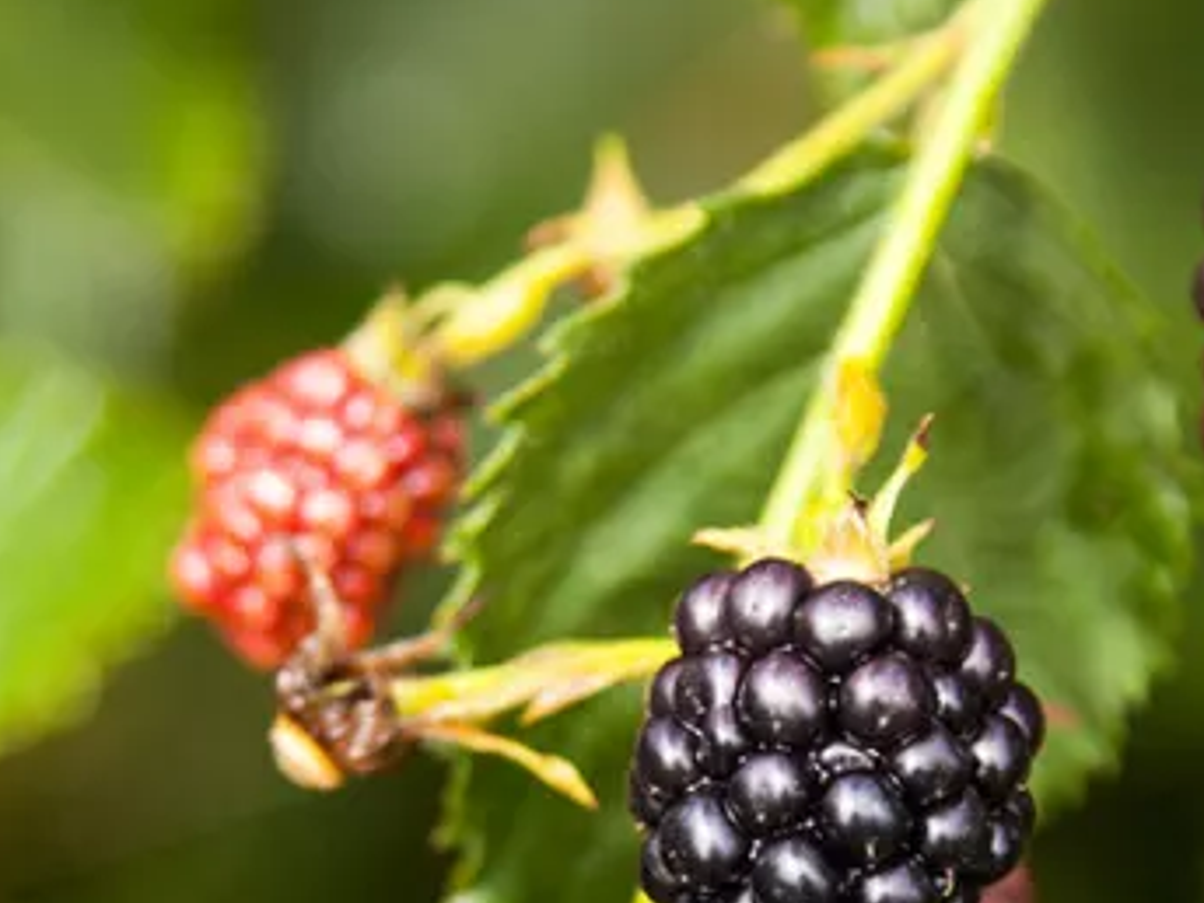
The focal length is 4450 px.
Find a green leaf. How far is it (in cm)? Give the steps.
Location: (712, 449)
Edge pixels: (446, 813), (1139, 302)
Span in the image = √((1139 - 446)² + (813 - 302)²) = 861 px
Physical span ≈ 4.1 cm
Distance from the camera = focal length · physical span / span in the image = 4450 · 4.1 / 861 = 21.2 cm
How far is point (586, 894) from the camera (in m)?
0.21
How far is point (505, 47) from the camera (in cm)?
40.2
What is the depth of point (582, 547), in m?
0.21
